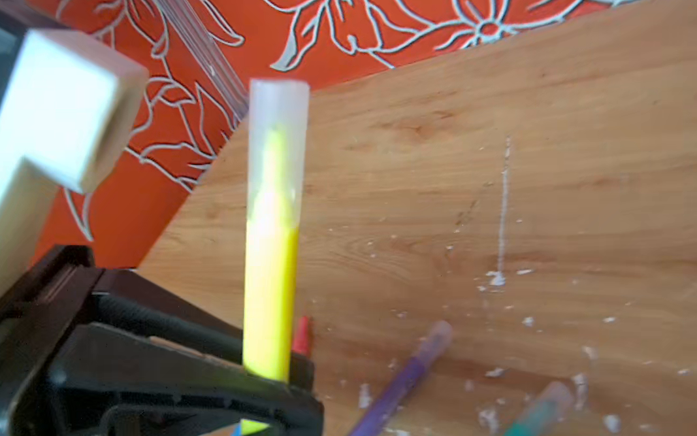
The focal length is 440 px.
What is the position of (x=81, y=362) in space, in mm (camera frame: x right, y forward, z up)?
(-72, 111, -36)

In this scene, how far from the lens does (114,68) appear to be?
0.331 ft

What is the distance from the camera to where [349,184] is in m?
0.56

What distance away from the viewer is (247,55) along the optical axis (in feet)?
2.76

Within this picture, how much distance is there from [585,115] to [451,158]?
0.13 metres

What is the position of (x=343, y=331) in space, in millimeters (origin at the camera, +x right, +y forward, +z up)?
(-6, 406, -99)

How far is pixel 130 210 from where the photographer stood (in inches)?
28.42

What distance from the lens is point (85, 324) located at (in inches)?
5.29

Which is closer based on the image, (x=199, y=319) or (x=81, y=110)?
(x=81, y=110)

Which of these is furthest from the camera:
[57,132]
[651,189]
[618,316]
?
[651,189]

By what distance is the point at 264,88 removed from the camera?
4.58 inches

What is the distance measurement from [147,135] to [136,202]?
11.5cm

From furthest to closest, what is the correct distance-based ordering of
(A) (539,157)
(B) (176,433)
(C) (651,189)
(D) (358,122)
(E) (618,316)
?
(D) (358,122) > (A) (539,157) > (C) (651,189) > (E) (618,316) > (B) (176,433)

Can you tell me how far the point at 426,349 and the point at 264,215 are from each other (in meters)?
0.26

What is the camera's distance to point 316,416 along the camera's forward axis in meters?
0.14

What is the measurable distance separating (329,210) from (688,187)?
13.24 inches

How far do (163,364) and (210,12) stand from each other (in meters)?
0.81

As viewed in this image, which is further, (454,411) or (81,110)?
(454,411)

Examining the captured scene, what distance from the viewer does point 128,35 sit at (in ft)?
2.41

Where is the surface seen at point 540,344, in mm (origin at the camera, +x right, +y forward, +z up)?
(133, 319, -84)

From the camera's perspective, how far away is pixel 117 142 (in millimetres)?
113

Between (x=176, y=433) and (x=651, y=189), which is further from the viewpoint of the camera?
(x=651, y=189)

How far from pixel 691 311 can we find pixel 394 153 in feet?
1.10
